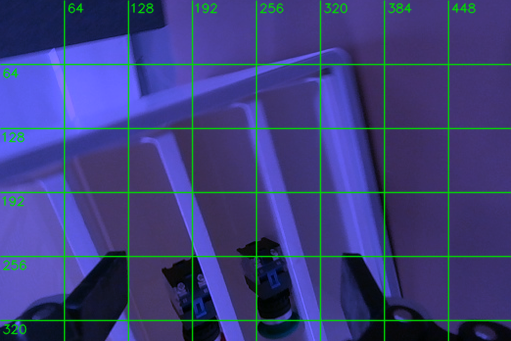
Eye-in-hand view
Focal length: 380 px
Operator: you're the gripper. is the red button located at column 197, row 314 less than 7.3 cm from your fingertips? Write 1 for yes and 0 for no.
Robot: 0
